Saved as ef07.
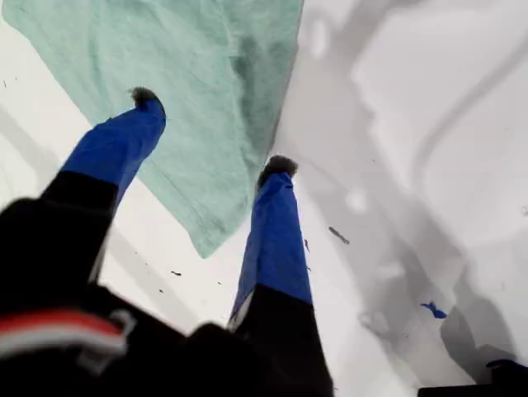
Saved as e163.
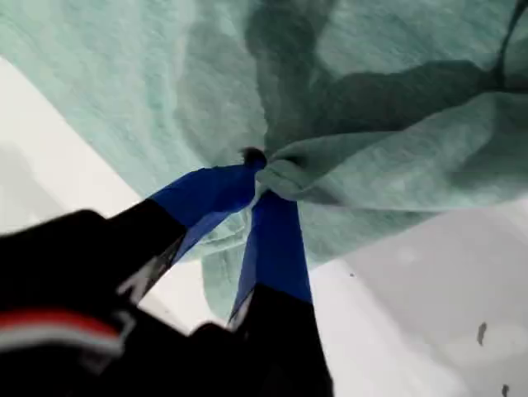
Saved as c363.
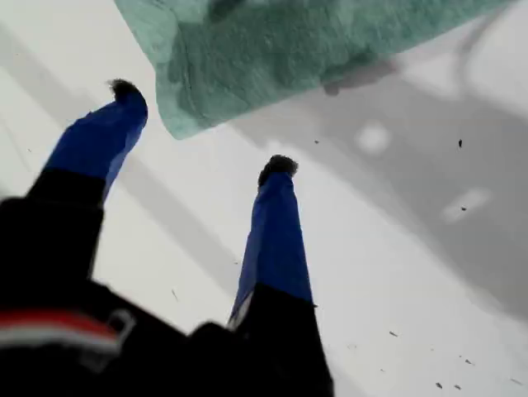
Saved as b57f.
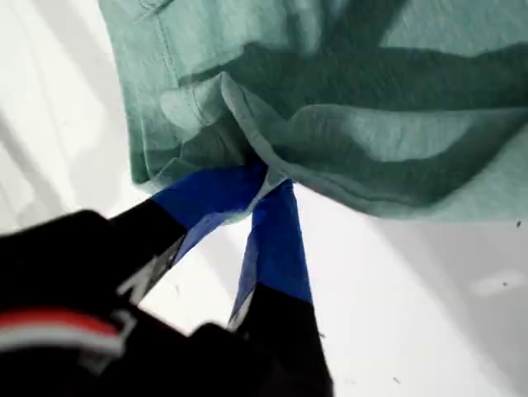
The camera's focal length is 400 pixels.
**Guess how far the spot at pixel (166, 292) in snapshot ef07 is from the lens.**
37.3 centimeters

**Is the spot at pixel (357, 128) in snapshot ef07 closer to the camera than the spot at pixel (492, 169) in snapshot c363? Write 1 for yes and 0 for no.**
0

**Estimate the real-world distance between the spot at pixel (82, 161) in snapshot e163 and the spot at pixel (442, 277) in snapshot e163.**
18.9 centimeters

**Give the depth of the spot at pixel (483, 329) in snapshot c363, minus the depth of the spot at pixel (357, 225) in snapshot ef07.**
-6.2 centimeters

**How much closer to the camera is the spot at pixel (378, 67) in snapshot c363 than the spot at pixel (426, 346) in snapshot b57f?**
5.3 centimeters

